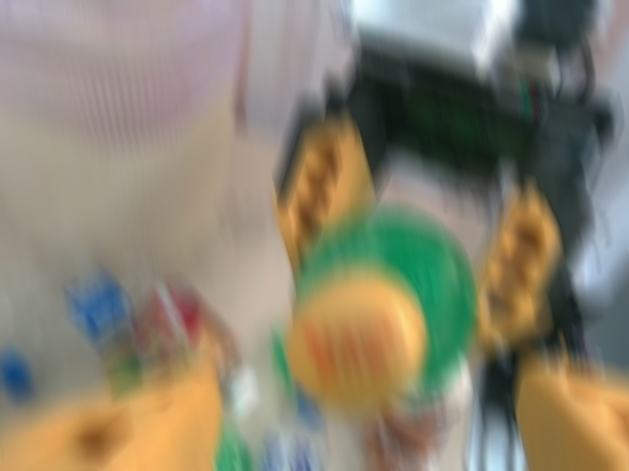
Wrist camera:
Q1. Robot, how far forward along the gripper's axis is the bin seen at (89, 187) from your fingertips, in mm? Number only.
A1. 316

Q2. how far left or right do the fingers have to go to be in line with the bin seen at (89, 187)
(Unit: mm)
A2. left by 247

